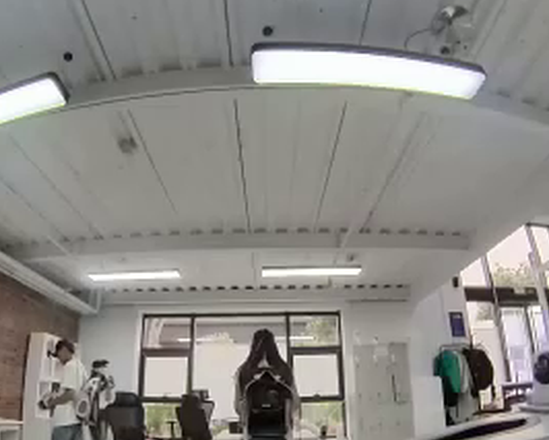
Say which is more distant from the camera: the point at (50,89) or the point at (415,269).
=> That's the point at (415,269).
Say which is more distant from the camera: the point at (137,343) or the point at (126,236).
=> That's the point at (137,343).
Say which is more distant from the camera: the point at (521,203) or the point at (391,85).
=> That's the point at (521,203).
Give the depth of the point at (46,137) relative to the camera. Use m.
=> The point at (46,137) sits about 1.96 meters away.
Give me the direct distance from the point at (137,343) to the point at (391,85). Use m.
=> Looks like 4.18 meters.
